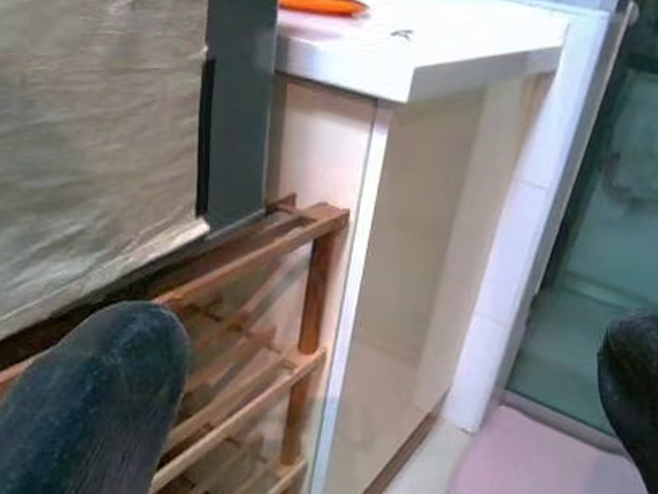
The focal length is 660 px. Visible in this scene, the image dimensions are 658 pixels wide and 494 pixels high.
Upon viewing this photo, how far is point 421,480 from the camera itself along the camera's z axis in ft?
3.929

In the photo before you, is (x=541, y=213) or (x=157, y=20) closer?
(x=157, y=20)

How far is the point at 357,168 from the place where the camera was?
2.270 ft

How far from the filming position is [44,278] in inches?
15.52

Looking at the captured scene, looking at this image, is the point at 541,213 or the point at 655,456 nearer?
the point at 655,456

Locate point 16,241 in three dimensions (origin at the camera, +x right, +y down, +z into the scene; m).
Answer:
(-0.177, -0.003, 0.372)

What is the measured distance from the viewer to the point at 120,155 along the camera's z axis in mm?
423

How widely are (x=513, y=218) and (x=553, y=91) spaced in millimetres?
223

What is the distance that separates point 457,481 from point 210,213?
890 millimetres

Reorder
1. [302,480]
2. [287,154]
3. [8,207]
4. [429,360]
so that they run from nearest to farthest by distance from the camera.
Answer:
[8,207]
[287,154]
[302,480]
[429,360]

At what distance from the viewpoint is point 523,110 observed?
1.046 meters

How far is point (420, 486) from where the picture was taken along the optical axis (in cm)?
118.0

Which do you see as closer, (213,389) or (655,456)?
(655,456)

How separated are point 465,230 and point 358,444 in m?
0.364

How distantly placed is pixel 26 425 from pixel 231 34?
18.16 inches

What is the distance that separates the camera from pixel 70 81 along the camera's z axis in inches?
14.68

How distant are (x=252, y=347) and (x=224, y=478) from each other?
0.187 m

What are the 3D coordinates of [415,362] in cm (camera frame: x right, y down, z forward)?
(13.8, 18.4, 103.3)

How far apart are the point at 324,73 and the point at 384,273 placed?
25.7cm

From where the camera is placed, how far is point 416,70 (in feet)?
2.024

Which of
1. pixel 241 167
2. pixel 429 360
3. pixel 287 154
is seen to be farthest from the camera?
pixel 429 360

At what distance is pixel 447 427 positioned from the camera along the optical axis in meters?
1.346

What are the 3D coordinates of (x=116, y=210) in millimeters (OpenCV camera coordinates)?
(-140, -24, 434)
